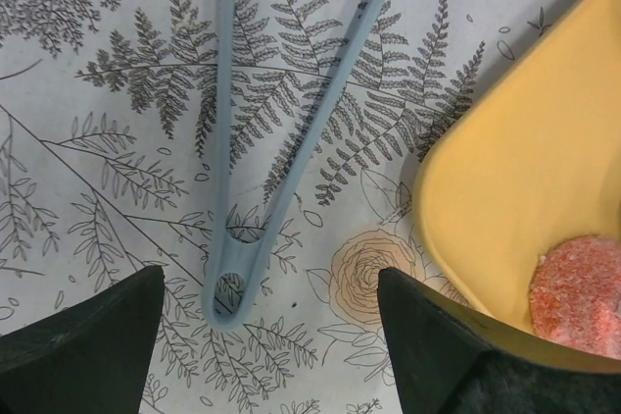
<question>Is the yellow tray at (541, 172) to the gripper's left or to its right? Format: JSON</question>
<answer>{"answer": "right"}</answer>
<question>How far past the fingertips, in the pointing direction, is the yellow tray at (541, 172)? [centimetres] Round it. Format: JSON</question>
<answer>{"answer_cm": 5}</answer>
